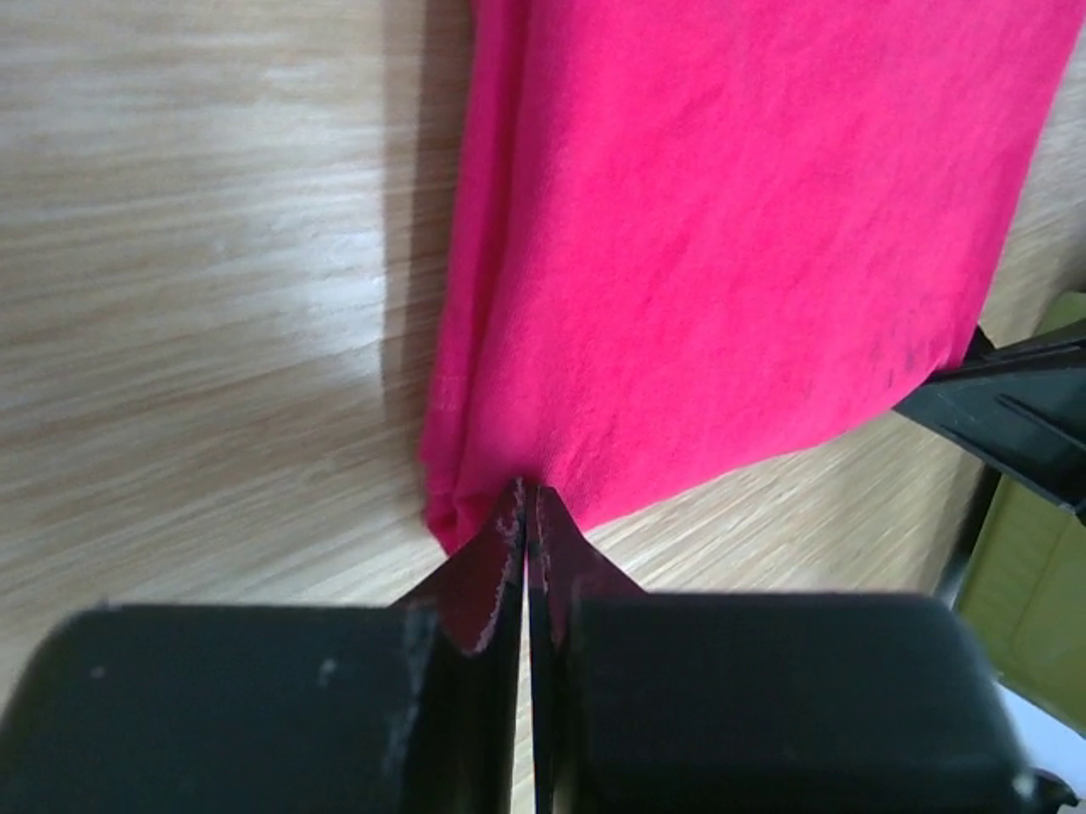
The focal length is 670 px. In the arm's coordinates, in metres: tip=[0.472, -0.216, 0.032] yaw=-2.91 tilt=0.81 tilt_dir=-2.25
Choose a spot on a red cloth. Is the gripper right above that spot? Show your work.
Red cloth: at (737, 207)
Going straight down, the gripper lands at: (487, 466)
Error right in the picture ~ 0.063 m
Error up in the picture ~ 0.057 m
Picture right, in the arm's axes = (cos(yaw), sin(yaw)) = (cos(-2.91), sin(-2.91)) = (-0.973, -0.230)
Picture up, in the arm's axes = (-sin(yaw), cos(yaw)) = (0.230, -0.973)
Move = error right * picture right + error up * picture up = 0.063 * (-0.973, -0.230) + 0.057 * (0.230, -0.973) = (-0.048, -0.070) m
Target = tip + move = (0.472, -0.216) + (-0.048, -0.070) = (0.424, -0.286) m
Distance to move = sqrt((-0.048)**2 + (-0.070)**2) = 0.085 m
Lined up (within 0.02 m)? 0.085 >= 0.02, so no
